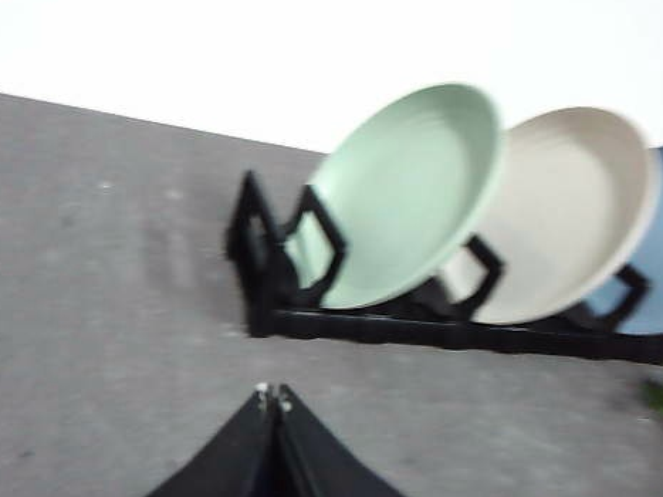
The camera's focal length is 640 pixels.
1. Side of the rack near column 422, row 317 with respect to the end effector: left or right?
right
